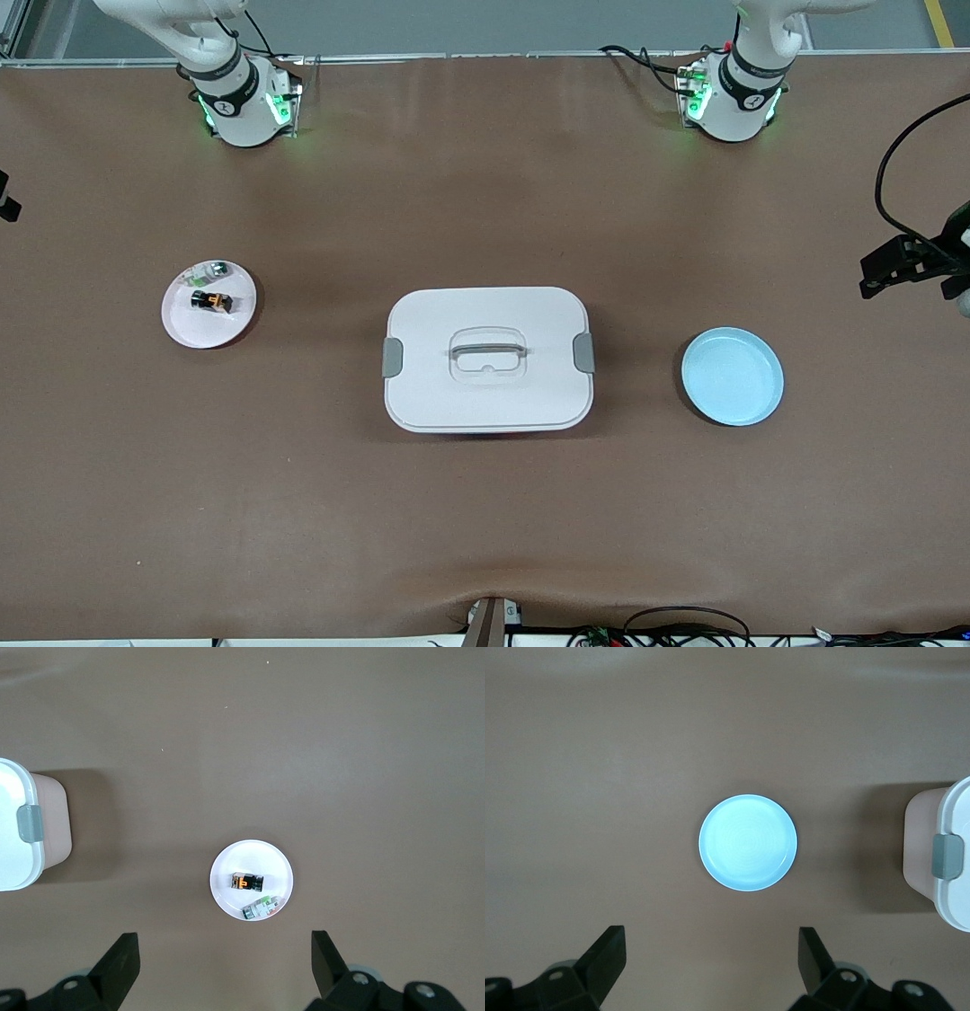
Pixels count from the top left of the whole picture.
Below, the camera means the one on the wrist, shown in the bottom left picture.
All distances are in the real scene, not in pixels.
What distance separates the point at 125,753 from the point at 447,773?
27.78 inches

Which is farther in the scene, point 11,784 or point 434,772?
point 434,772

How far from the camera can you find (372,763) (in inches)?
24.96

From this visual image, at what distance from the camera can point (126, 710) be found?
639 mm

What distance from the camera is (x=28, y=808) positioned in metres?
0.51

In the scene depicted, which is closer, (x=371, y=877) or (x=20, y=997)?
(x=20, y=997)

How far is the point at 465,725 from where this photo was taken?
0.62 metres

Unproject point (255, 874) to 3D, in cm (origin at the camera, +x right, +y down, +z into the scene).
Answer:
(2.6, 10.1, 66.4)

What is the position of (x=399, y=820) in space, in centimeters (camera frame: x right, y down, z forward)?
(34.2, -2.0, 64.4)

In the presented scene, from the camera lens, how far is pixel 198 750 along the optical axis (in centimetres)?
64.3

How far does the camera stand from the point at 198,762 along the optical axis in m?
0.65

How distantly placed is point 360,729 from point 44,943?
34.69 inches

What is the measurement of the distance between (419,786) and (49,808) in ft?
2.54

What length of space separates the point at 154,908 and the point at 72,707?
48.6 centimetres

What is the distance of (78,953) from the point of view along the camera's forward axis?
27.46 inches

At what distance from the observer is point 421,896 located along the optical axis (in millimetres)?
659

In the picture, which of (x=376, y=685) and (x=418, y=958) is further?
(x=418, y=958)

